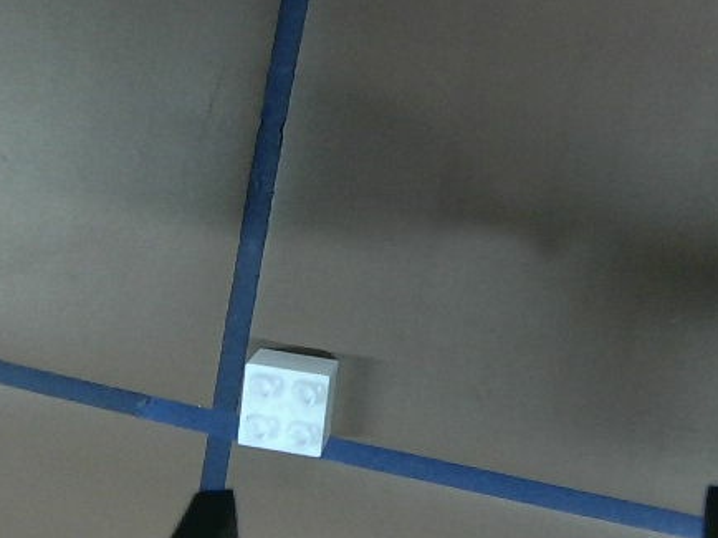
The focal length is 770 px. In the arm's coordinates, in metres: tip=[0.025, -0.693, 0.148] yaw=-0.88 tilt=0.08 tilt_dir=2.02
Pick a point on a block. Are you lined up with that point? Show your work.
Block: pixel (287, 394)
Going straight down, the gripper lands at: (476, 340)
Offset right in the image ≈ -0.069 m
Offset up in the image ≈ -0.017 m
Image right, in the arm's axes = (cos(yaw), sin(yaw)) = (cos(-0.88), sin(-0.88)) = (0.637, -0.771)
Image up, in the arm's axes = (-sin(yaw), cos(yaw)) = (0.771, 0.637)
Move = offset right × image right + offset up × image up = -0.069 × (0.637, -0.771) + (-0.017) × (0.771, 0.637) = (-0.057, 0.042) m
Goal = tip + move = (0.025, -0.693) + (-0.057, 0.042) = (-0.032, -0.651) m
Distance to move = √((-0.057)² + 0.042²) = 0.071 m
Lined up (within 0.02 m)? 0.071 ≥ 0.02, so no
